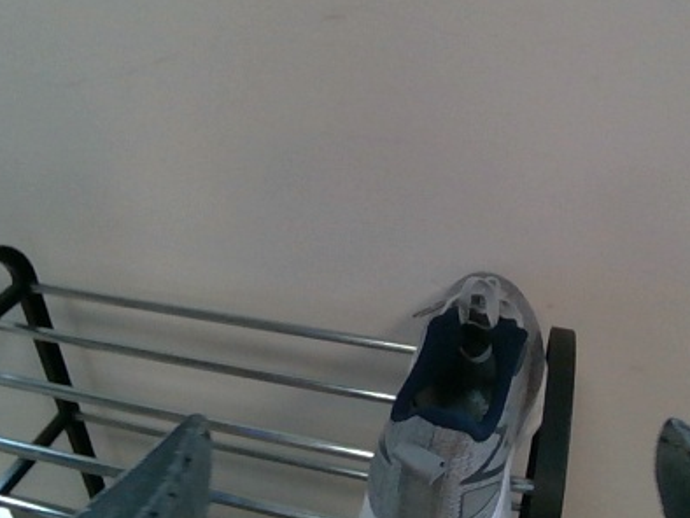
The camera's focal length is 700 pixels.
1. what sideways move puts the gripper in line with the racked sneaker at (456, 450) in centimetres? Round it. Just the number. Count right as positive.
3
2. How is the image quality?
The image is somewhat soft and grainy, with dim, muted lighting.
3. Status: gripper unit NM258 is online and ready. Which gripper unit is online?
Gripper unit NM258 is online.
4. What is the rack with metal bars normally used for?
Storing shoes
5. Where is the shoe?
On the right end of the metal rack
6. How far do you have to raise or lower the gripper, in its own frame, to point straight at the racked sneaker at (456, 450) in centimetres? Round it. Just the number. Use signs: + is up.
-17
